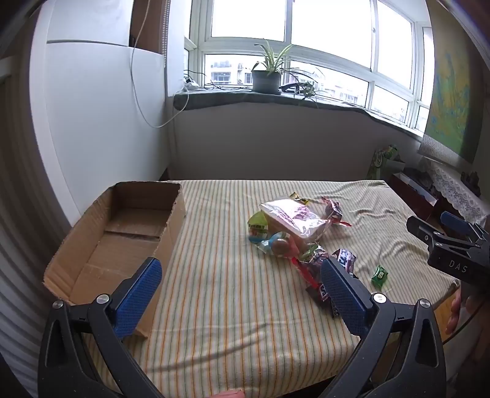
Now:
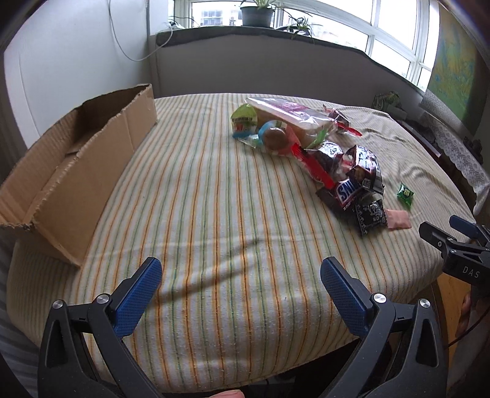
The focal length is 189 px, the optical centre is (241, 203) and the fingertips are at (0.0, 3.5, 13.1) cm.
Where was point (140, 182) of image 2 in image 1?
[184, 280]
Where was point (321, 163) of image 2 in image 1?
[310, 271]
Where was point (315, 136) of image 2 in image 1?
[310, 245]
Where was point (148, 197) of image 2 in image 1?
[192, 293]
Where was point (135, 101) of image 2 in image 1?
[174, 211]
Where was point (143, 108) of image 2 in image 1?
[178, 211]
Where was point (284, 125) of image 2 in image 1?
[288, 235]
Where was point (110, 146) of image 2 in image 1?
[161, 256]
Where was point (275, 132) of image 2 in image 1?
[280, 243]
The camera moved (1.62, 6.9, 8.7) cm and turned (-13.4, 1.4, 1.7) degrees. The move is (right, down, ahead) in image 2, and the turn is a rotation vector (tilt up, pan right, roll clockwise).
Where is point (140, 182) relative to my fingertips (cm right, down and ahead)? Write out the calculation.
In image 1: (184, 280)
Lens distortion: too large to triangulate
Estimated depth ≈ 15.8 cm
Right of the camera ≈ -9.5 cm
Down from the camera ≈ -2.0 cm
From the fingertips = (right, down, depth) - fingertips = (-9.5, -2.0, 15.8) - (0.0, 3.5, 13.1) = (-9.5, -5.5, 2.7) cm
Is that point where the fingertips would close? no
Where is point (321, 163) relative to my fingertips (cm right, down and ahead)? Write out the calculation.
In image 1: (310, 271)
Lens distortion: too large to triangulate
Estimated depth ≈ 17.1 cm
Right of the camera ≈ 7.9 cm
Down from the camera ≈ -4.0 cm
From the fingertips = (right, down, depth) - fingertips = (7.9, -4.0, 17.1) - (0.0, 3.5, 13.1) = (7.9, -7.5, 4.0) cm
Is that point where the fingertips would close? no
